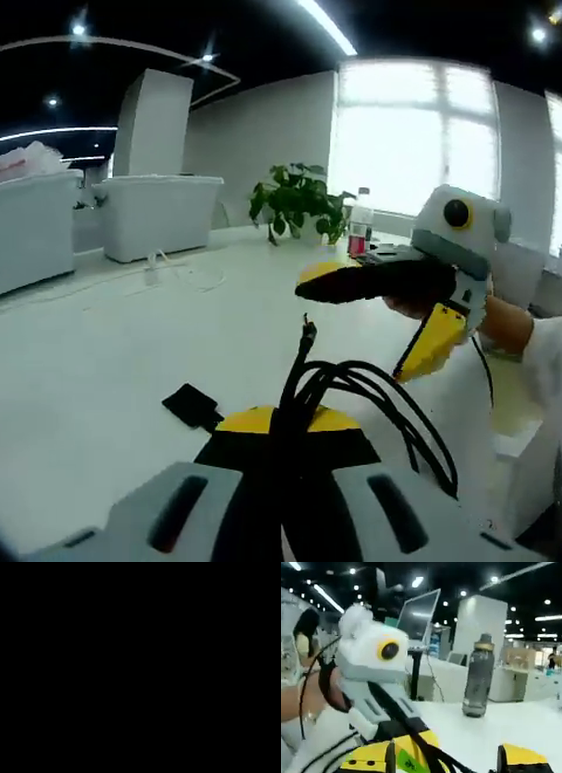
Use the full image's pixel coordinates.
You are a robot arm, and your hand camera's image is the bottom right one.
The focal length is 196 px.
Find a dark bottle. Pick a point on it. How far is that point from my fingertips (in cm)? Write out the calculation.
Where the fingertips would meet: at (467, 731), depth ≈ 12.8 cm
Dark bottle: at (478, 676), depth ≈ 54.7 cm
Forward = object depth − fingertip depth = 54.7 − 12.8 = 41.9 cm
Right of the fingertips ≈ 6.5 cm
Down from the fingertips ≈ 1.5 cm
Straight-line distance = √(forward² + right² + down²) = √(41.9² + 6.5² + 1.5²) = 42.4 cm
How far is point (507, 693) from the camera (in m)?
3.986
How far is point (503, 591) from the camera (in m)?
5.119
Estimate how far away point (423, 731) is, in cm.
18.5
